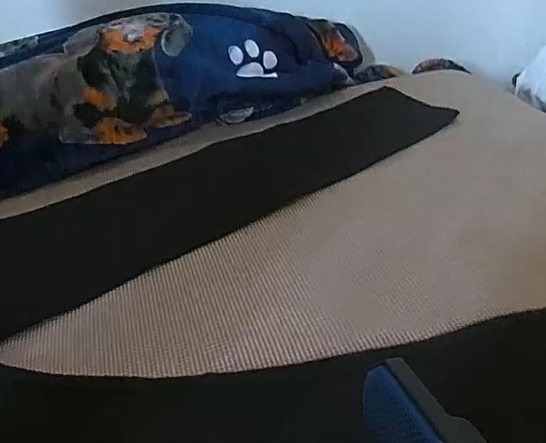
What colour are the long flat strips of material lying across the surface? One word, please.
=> Black
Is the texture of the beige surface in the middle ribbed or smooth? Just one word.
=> Ribbed
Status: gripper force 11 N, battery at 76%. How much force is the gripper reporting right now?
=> The gripper is reporting a force of 11 N.
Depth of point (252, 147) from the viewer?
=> The camera is 58.2 cm from point (252, 147).
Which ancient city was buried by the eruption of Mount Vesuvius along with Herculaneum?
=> Pompeii
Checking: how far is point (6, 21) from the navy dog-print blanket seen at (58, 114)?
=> My estimate is 22.2 cm.
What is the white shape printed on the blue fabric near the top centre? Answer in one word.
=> Pawprint
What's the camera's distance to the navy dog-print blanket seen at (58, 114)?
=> Approximately 54.6 cm.
